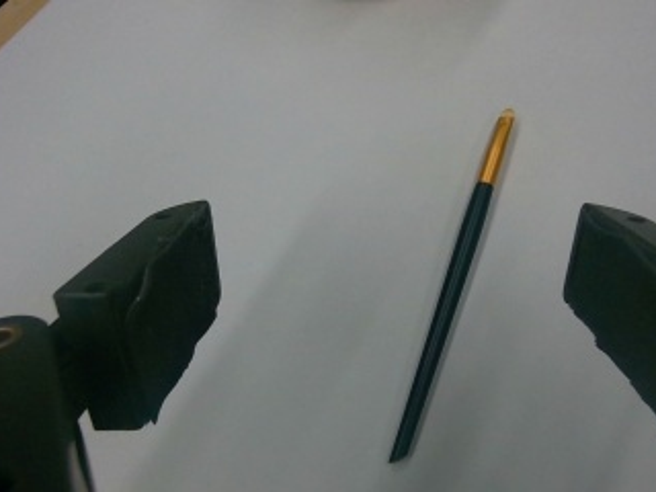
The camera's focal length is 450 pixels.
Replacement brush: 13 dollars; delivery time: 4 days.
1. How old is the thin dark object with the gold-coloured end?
Can't tell from the photo
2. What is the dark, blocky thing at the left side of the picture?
A gripper finger
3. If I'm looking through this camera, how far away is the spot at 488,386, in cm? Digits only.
15.0
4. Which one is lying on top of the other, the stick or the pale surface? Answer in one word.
Stick
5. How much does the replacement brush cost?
13 dollars
